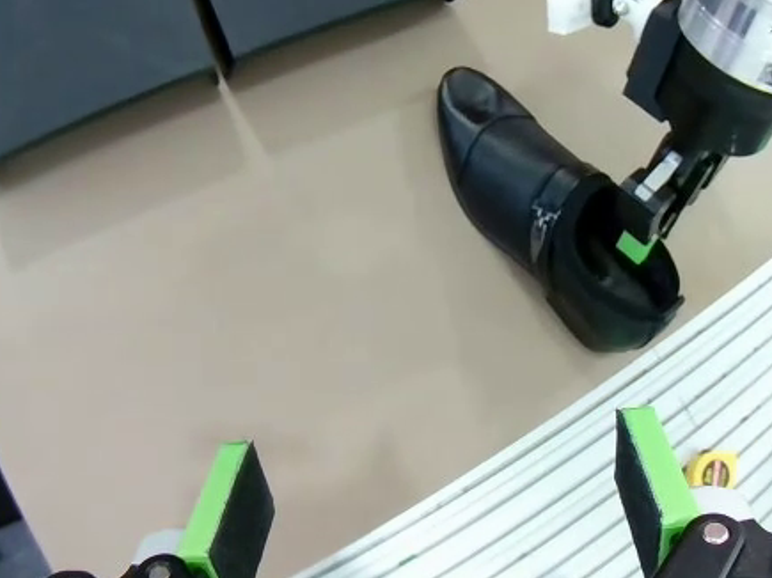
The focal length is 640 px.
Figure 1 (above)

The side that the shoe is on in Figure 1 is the right.
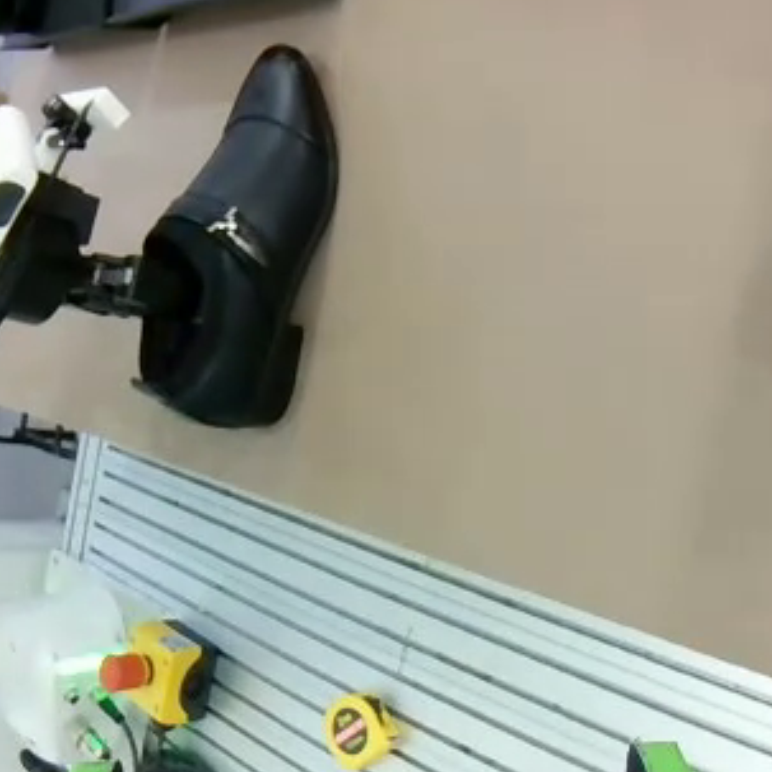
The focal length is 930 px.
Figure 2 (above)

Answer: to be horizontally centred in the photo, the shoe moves right.
